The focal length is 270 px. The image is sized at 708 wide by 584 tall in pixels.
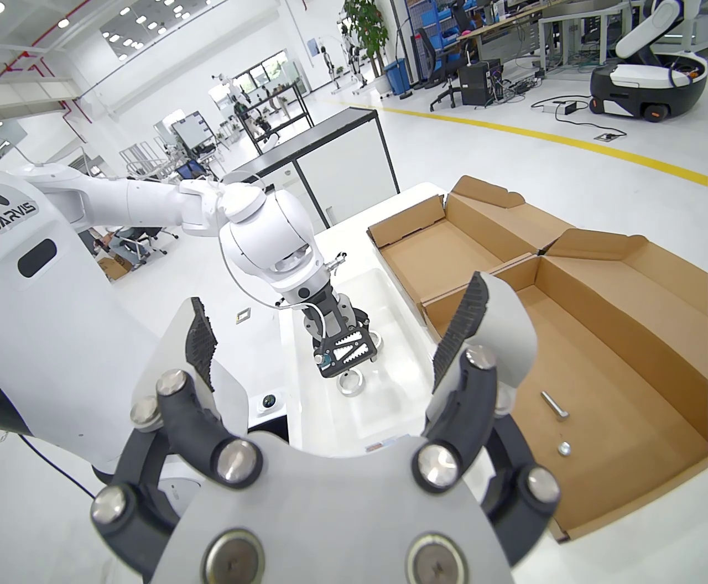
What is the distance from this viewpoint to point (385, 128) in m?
3.86

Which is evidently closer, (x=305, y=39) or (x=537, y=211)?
(x=537, y=211)

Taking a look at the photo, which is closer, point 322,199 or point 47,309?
point 47,309

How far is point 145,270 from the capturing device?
12.172 ft

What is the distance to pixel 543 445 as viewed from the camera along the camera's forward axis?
1.003 feet

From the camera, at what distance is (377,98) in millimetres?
5067

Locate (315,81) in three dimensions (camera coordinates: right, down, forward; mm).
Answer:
(-513, -4156, 5382)

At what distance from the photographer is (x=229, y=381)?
564mm

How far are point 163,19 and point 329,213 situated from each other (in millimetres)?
6444

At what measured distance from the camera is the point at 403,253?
0.67 meters

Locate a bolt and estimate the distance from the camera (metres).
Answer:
(555, 405), 0.325 metres

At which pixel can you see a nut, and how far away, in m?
(565, 447), 0.293 m

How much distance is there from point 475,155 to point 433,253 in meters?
2.21

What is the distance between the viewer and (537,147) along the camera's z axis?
2.00 meters

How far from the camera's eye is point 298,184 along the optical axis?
1091mm

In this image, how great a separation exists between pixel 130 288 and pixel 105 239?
805 millimetres

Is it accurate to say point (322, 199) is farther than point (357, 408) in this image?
Yes

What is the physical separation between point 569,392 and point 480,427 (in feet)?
1.30

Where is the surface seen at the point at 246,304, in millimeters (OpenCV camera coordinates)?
(-724, 167, 2047)
